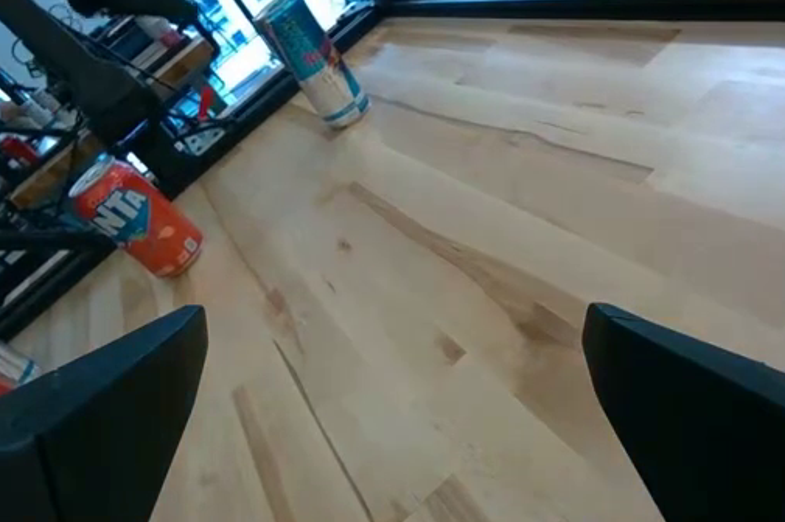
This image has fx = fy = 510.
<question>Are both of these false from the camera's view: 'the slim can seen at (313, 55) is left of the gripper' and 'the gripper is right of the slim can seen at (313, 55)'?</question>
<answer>no</answer>
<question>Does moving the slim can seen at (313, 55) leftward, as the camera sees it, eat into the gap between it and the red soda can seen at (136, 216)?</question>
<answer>yes</answer>
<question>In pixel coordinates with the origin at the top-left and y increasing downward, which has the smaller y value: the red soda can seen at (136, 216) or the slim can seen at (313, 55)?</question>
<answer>the slim can</answer>
